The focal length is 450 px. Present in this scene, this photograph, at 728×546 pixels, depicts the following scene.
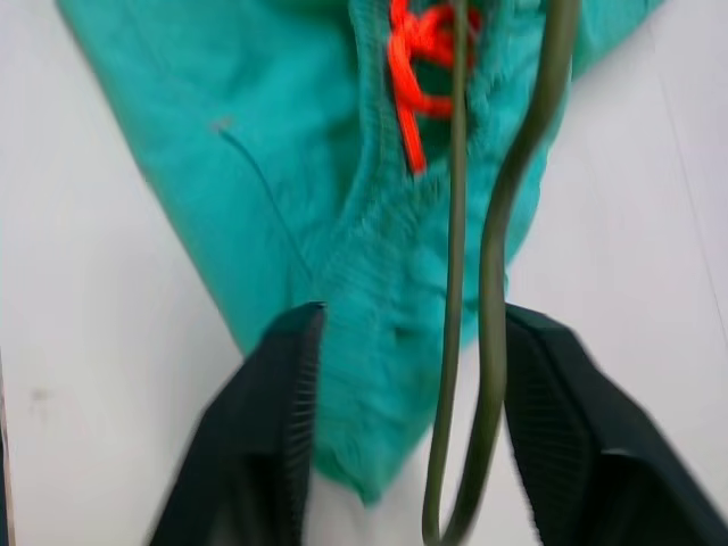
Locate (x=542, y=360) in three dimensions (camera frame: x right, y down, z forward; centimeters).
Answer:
(3.0, 1.4, 7.3)

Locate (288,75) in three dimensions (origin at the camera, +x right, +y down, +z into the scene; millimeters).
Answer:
(-24, -68, 153)

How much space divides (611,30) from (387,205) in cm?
19.4

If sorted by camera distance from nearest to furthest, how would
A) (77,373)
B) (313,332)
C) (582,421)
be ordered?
(582,421) → (313,332) → (77,373)

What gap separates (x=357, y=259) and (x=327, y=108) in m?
0.054

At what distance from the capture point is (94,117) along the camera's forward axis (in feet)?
0.451

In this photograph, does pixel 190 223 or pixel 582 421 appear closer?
pixel 582 421

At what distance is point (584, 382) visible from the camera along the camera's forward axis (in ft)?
0.224

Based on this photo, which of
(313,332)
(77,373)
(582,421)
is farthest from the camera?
(77,373)

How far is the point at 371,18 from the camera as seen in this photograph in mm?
145

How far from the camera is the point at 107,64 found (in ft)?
0.451

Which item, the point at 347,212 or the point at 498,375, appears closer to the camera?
the point at 498,375

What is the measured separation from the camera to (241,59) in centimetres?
15.1

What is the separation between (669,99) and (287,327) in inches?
13.31

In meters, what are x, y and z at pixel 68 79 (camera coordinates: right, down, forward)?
(-0.088, -0.059, 0.135)

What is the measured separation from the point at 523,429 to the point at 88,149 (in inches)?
5.57

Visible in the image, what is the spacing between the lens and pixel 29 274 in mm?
128

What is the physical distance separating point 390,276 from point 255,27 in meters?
0.096

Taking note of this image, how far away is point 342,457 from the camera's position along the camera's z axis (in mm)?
143

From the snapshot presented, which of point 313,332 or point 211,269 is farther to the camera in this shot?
point 211,269

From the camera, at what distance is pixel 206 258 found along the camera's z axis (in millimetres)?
144

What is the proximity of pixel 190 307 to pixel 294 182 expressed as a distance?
52 mm

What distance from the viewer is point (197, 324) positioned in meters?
0.144
